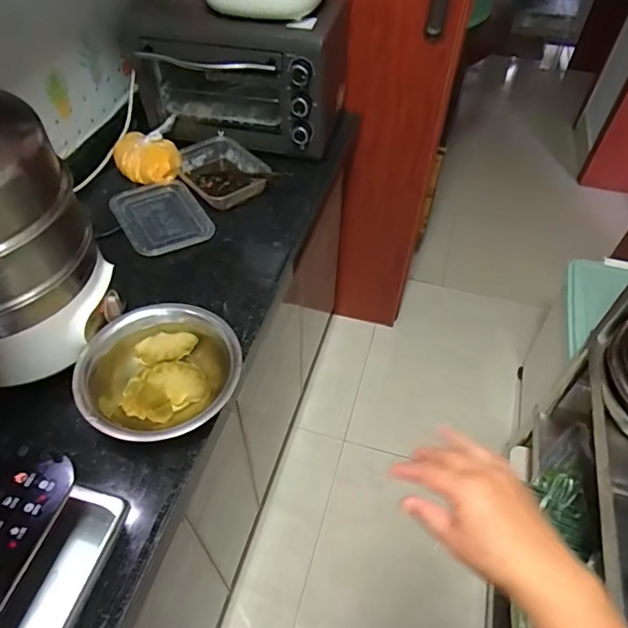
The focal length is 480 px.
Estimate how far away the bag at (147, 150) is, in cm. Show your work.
Edge pixels: (170, 116), (169, 183)
True size ≈ 14.8 cm
Size in the image = sqrt((170 - 169)^2 + (183 - 116)^2) = 67 px
Depth = focal length * true size / size in the image = 480 * 14.8 / 67 = 106.0 cm
